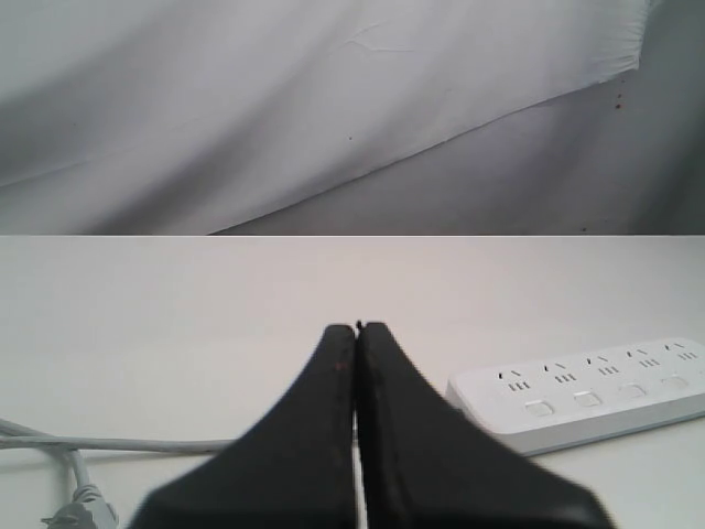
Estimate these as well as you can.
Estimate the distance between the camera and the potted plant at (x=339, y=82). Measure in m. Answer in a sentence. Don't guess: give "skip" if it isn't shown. skip
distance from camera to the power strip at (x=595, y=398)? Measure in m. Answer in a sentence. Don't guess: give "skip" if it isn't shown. The camera is separated from the power strip at (x=595, y=398) by 0.405 metres.
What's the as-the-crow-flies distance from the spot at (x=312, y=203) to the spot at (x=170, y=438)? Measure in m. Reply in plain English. Straight-line distance, the spot at (x=312, y=203) to the spot at (x=170, y=438): 0.583 metres.
